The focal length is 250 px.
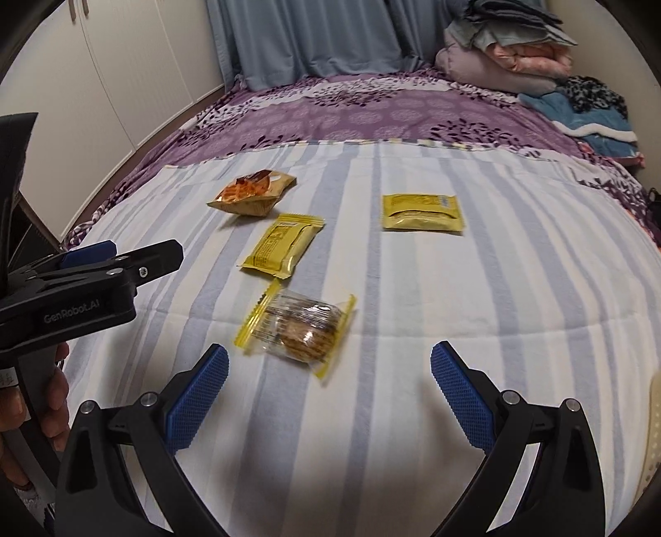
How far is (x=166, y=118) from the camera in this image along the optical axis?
761 millimetres

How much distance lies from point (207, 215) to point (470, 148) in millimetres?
540

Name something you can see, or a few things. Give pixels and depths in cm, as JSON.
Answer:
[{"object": "striped sheet", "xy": [495, 289], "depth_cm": 16.6}]

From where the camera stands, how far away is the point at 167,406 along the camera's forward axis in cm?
6.1

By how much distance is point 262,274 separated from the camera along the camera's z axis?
0.217 meters

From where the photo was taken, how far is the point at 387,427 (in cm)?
12.7

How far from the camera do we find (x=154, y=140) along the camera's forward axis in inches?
28.83

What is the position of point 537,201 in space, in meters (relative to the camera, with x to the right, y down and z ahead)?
(0.259, -0.089, 0.230)

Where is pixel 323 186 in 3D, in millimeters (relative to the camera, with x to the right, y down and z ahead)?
(-8, -105, 298)

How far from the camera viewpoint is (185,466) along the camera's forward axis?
121mm

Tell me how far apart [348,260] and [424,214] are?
83 mm

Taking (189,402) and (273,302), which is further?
(273,302)

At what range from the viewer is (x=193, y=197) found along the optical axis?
0.367m

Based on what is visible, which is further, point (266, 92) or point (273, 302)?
point (266, 92)

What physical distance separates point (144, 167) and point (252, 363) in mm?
942

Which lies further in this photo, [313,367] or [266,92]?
[266,92]

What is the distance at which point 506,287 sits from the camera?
6.48 inches

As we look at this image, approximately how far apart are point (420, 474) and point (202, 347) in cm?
18.1
